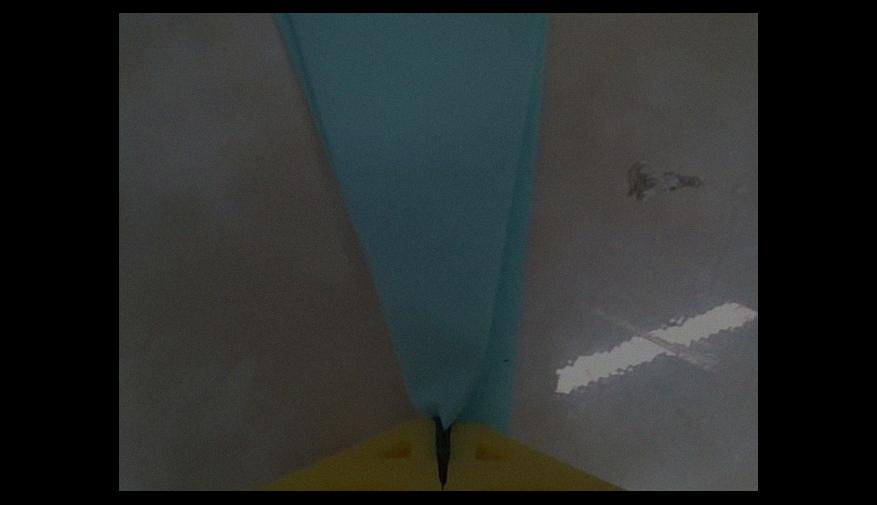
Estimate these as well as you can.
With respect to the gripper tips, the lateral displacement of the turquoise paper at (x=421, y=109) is 0.4 centimeters to the left.
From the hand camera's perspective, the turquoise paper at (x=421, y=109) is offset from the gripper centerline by 5.1 centimeters up.
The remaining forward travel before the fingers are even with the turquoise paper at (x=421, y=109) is 2.2 centimeters.
